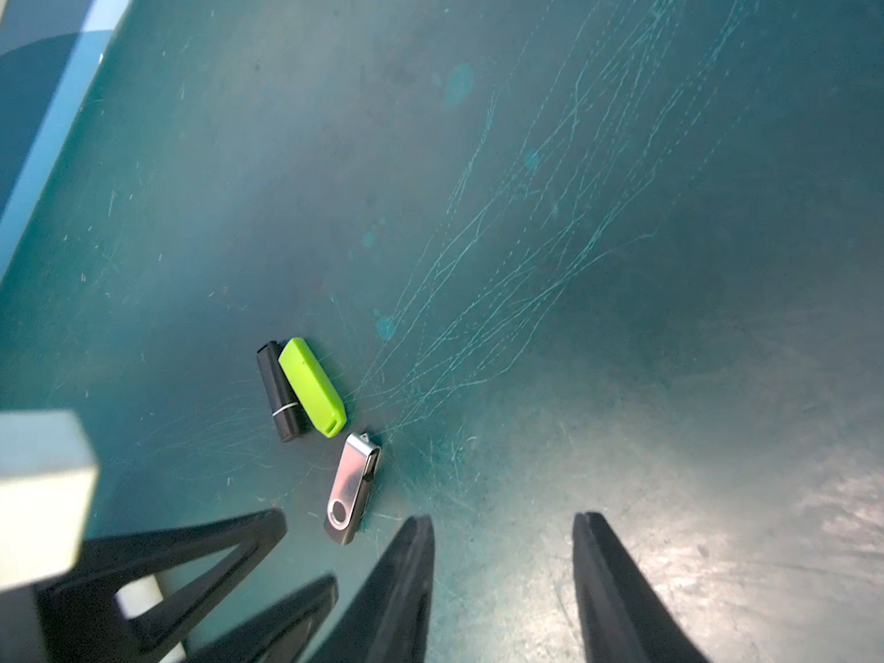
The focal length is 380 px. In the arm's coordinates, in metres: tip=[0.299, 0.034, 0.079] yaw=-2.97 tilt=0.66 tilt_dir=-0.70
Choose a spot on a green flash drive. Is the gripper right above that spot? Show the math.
Green flash drive: at (317, 393)
Going straight down, the gripper lands at: (574, 462)
Gap right in the image ≈ -0.146 m
Gap up in the image ≈ 0.019 m
Image right, in the arm's axes = (cos(yaw), sin(yaw)) = (cos(-2.97), sin(-2.97)) = (-0.985, -0.171)
Image up, in the arm's axes = (-sin(yaw), cos(yaw)) = (0.171, -0.985)
Move = gap right × image right + gap up × image up = -0.146 × (-0.985, -0.171) + 0.019 × (0.171, -0.985) = (0.147, 0.006) m
Target = tip + move = (0.299, 0.034) + (0.147, 0.006) = (0.446, 0.040) m
Length of the move = √(0.147² + 0.006²) = 0.147 m
Lined up (within 0.02 m)? 0.147 ≥ 0.02, so no
